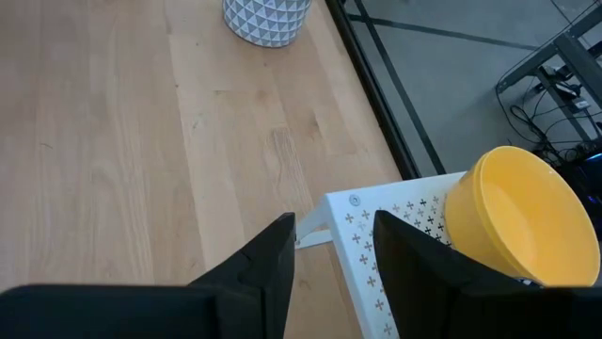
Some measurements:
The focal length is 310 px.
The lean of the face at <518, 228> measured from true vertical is 85 deg.
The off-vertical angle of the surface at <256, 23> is 1 deg.
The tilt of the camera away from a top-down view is 34 deg.
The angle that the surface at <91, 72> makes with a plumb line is 90 deg.
